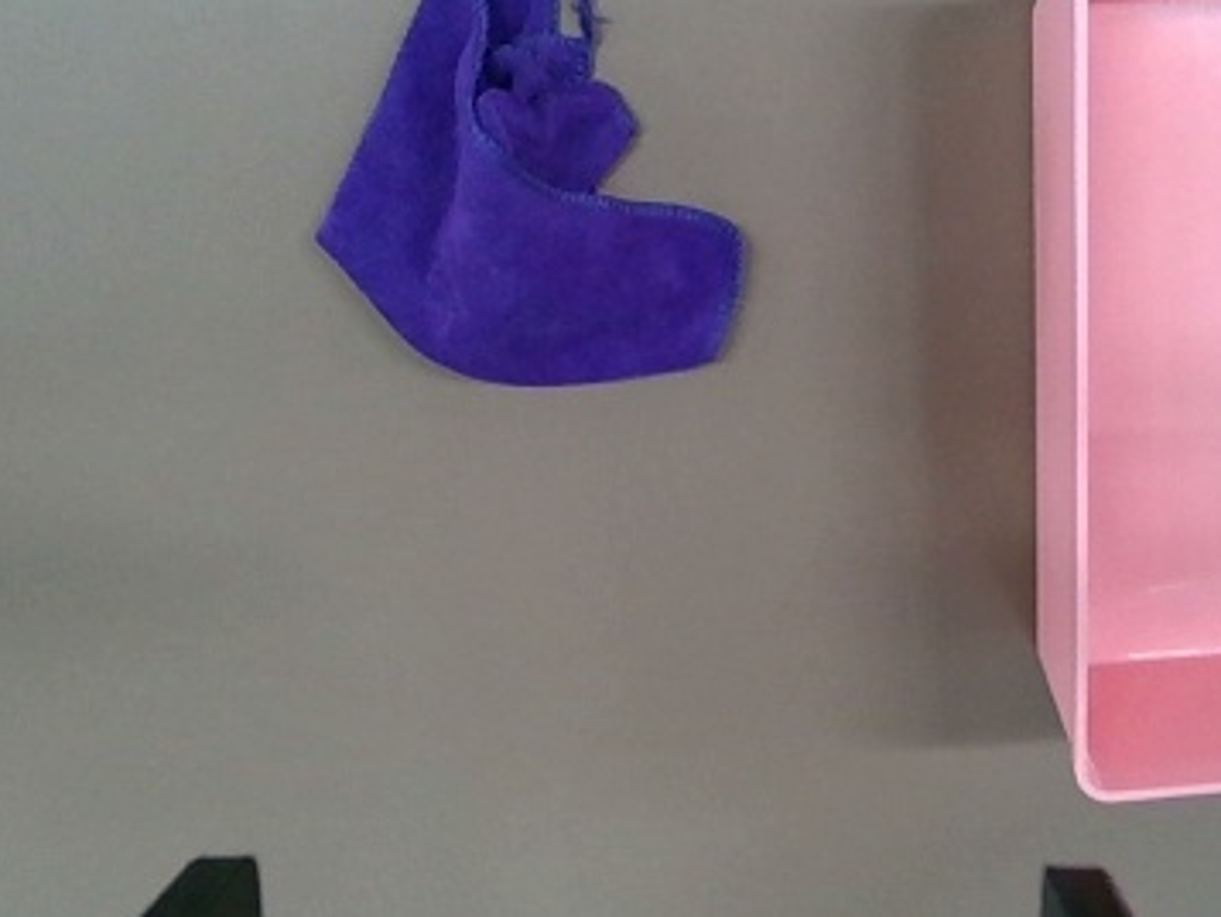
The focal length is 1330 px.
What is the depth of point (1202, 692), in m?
0.58
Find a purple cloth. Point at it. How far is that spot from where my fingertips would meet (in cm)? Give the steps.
Where the fingertips would meet: pixel (667, 894), depth ≈ 16.4 cm
Purple cloth: pixel (477, 227), depth ≈ 52.3 cm
Ahead = object depth - fingertip depth = 52.3 - 16.4 = 35.9 cm
Right of the fingertips ≈ -9.9 cm
Down from the fingertips ≈ -13.3 cm
Distance = sqrt(ahead^2 + right^2 + down^2) = sqrt(35.9^2 + (-9.9)^2 + (-13.3)^2) = 39.5 cm
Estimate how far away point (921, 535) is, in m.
0.59
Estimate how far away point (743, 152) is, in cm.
54.9
